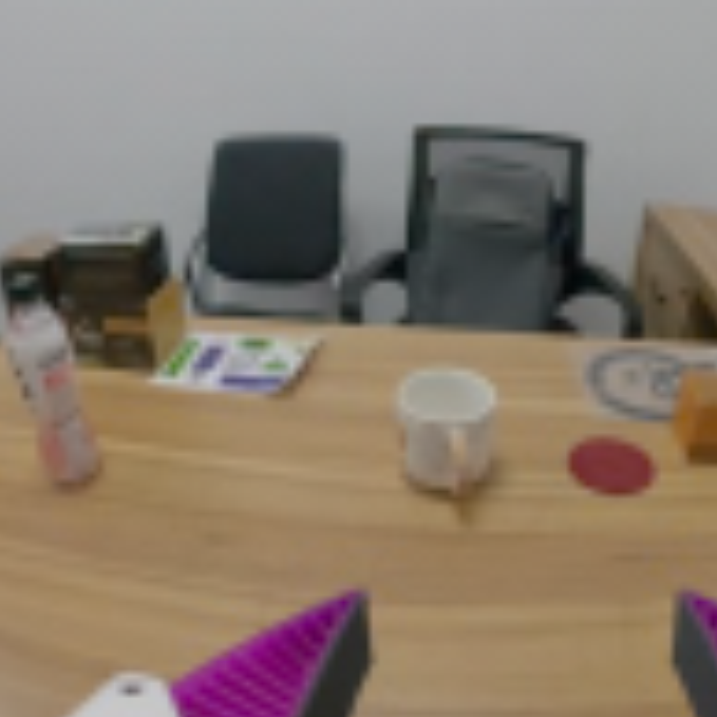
[request] Would you say the spot at (x=299, y=388) sits under 200 cm away from the camera?
[reply] yes
[request] Determine whether the spot at (x=181, y=388) or the table seen at (x=439, y=646) is closer to the camera. Tell me briefly.
[reply] I'd say the table seen at (x=439, y=646).
[request] quick q: the spot at (x=247, y=277) farther from cam than the spot at (x=277, y=380)?
[reply] yes
[request] distance camera the spot at (x=417, y=129)
Tell me briefly.
[reply] It's 149.2 cm away.
[request] I'm wondering how far the spot at (x=299, y=388) is from the table seen at (x=439, y=646). Tell me briefly.
[reply] Looks like 38.8 cm.
[request] i need the depth for the spot at (x=358, y=99)
Tell me briefly.
[reply] Its depth is about 179.0 cm.
